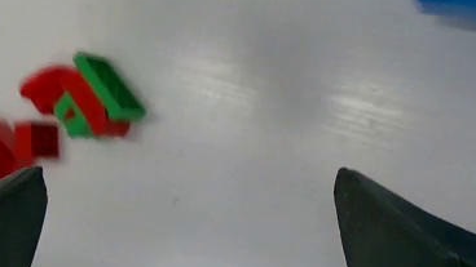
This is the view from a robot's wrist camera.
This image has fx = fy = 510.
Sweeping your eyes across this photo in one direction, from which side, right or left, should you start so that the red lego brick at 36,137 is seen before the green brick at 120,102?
left
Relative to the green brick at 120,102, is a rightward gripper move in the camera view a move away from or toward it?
away from
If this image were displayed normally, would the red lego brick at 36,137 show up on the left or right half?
left
